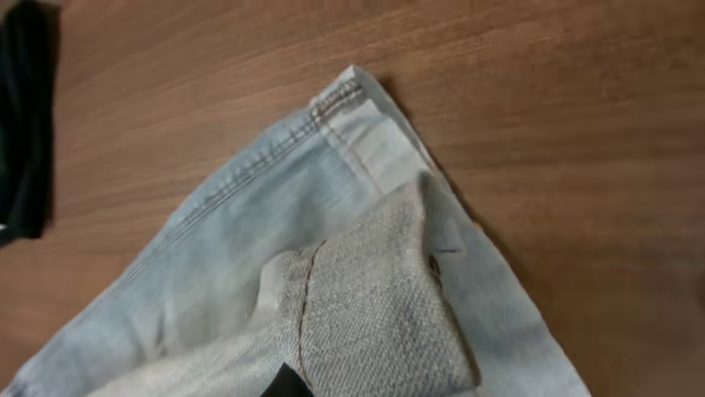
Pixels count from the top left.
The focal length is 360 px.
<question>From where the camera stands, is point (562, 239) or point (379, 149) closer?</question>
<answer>point (562, 239)</answer>
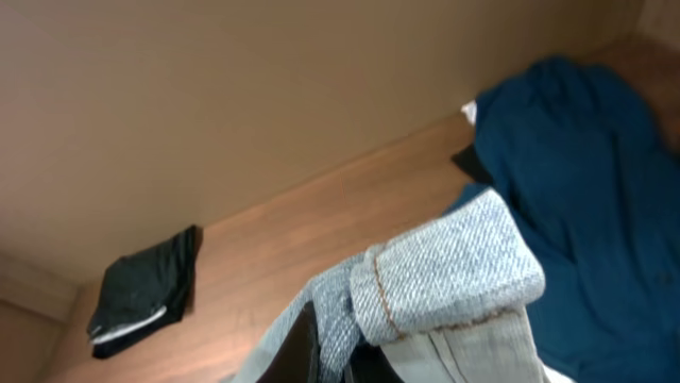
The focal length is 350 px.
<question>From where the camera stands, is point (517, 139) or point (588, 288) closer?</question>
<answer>point (588, 288)</answer>
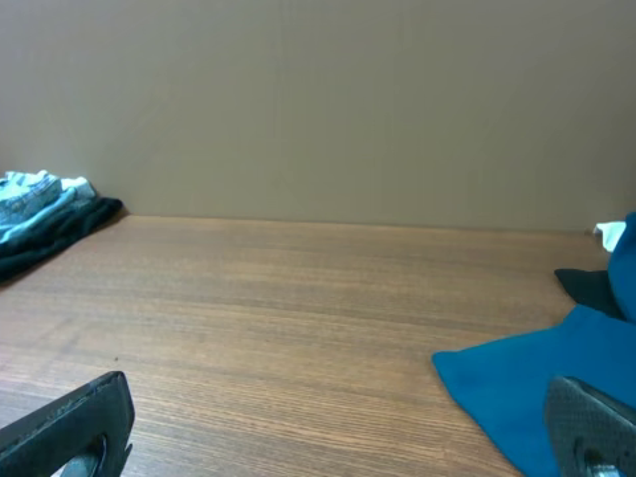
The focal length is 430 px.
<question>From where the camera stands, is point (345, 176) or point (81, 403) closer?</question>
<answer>point (81, 403)</answer>
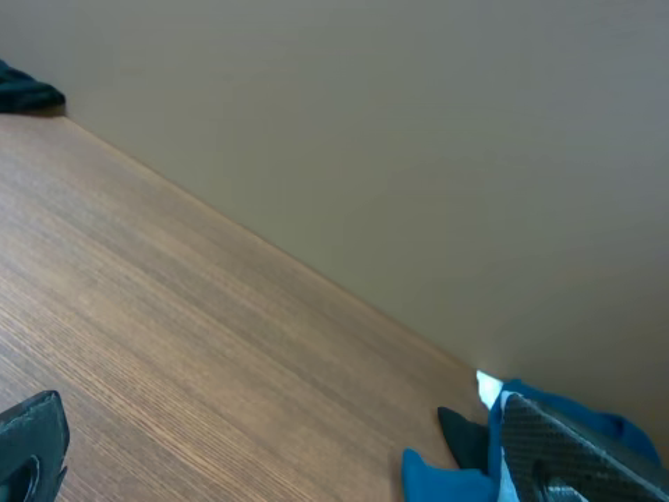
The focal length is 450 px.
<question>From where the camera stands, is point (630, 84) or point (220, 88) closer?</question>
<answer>point (630, 84)</answer>
